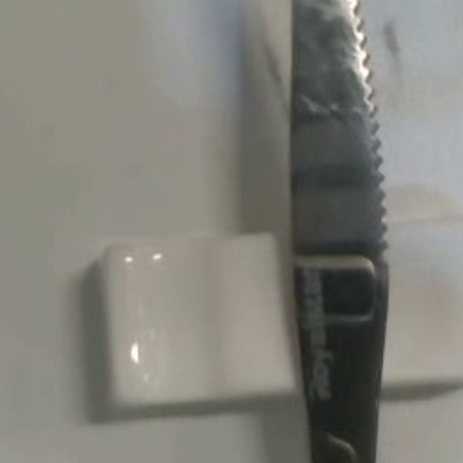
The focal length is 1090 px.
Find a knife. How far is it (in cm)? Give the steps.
Position in the image: (336, 180)
Opposite edges: (298, 329), (385, 324)
Size in pixels = sqrt((385 - 298)^2 + (329 - 324)^2) = 87 px
True size ≈ 1.6 cm
Depth = focal length * true size / size in pixels = 1090 * 1.6 / 87 = 20.0 cm
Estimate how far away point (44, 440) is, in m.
0.225
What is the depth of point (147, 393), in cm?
21.2
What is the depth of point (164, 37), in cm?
22.7
